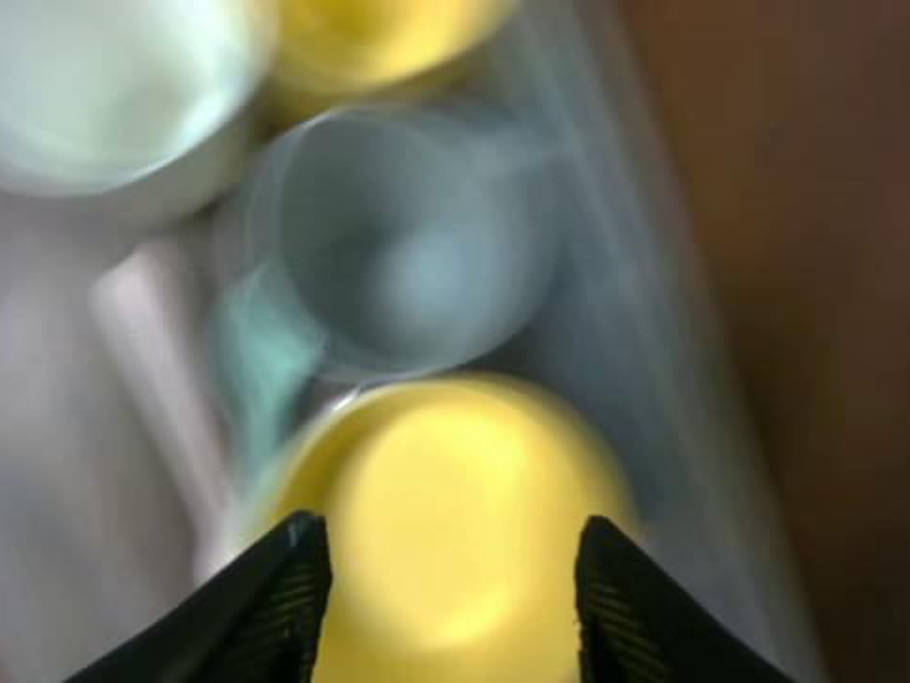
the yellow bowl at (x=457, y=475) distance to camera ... 22.5 cm.
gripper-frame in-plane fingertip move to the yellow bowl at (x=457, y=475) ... Right: 0.4 cm, down: 6.7 cm.
